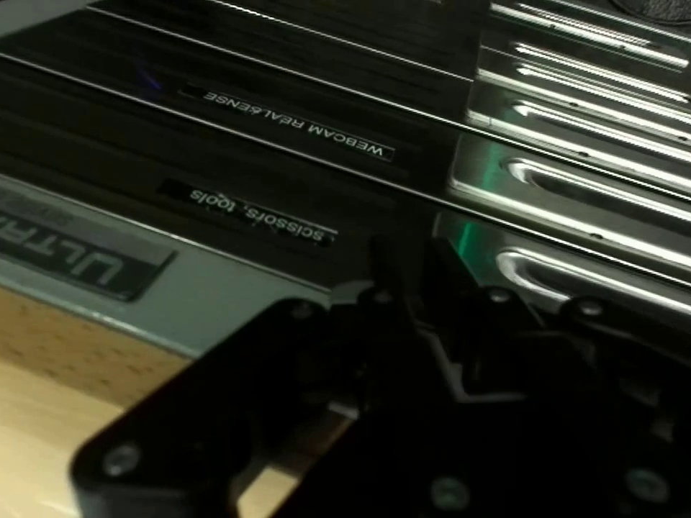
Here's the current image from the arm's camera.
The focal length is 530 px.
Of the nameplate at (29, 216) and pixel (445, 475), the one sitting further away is the nameplate at (29, 216).
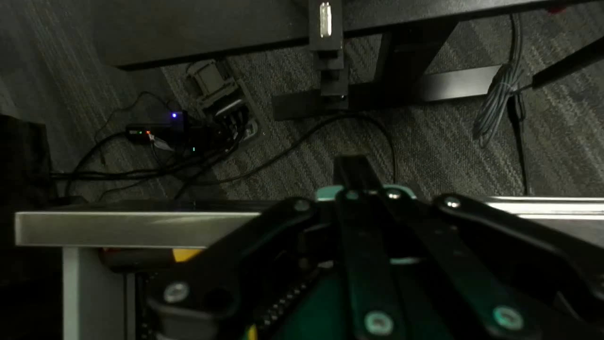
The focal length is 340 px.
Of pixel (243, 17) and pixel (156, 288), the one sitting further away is pixel (243, 17).
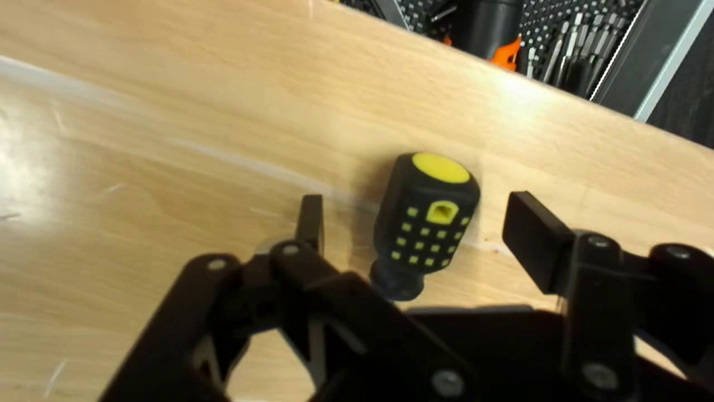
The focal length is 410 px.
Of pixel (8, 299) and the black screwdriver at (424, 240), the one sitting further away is pixel (8, 299).
